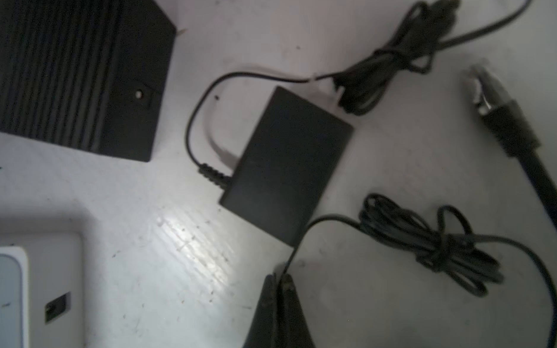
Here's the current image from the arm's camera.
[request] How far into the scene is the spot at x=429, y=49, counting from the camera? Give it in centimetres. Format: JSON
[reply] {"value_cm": 8.4}
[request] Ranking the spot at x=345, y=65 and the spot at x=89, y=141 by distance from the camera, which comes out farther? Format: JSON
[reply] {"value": "spot at x=345, y=65"}
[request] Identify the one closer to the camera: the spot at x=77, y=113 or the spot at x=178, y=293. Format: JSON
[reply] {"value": "spot at x=77, y=113"}
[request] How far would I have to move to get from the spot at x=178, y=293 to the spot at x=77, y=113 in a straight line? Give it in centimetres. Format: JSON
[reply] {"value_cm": 8.5}
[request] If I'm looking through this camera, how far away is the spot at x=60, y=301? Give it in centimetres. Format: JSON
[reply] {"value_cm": 9.1}
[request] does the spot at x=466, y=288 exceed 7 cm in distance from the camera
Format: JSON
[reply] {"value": true}
